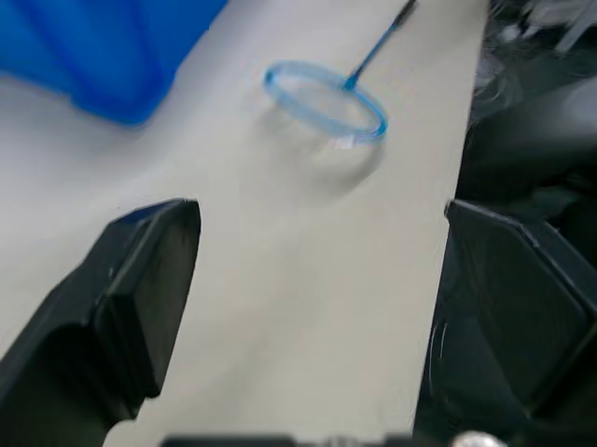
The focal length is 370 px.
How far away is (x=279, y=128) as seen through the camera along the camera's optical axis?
228 mm

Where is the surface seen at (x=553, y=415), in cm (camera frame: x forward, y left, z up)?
(6.2, -4.5, -3.4)

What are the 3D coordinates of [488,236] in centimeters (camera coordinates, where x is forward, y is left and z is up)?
(7.8, -4.2, -0.3)

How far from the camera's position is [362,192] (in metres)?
0.21

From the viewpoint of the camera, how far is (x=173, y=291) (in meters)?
0.08

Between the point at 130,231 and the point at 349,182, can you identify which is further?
the point at 349,182

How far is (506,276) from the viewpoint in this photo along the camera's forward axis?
72mm

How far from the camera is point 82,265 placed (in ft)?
0.20

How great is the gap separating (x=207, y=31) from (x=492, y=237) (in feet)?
0.89

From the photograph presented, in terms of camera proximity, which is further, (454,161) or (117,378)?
(454,161)

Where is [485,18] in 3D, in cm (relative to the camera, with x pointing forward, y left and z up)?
(31.0, -16.6, 18.0)

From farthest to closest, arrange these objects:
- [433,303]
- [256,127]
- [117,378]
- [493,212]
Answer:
[256,127] → [433,303] → [493,212] → [117,378]

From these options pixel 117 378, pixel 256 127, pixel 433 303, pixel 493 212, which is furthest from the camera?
pixel 256 127

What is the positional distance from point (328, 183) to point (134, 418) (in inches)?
6.50

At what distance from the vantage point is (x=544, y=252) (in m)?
0.06

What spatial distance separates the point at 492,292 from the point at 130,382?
0.07 meters

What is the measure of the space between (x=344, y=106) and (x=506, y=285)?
0.19 metres

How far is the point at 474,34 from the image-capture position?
297mm

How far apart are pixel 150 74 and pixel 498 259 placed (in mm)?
217

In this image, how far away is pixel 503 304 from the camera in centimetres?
7.3

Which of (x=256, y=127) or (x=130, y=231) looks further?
(x=256, y=127)

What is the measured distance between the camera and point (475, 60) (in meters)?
0.28
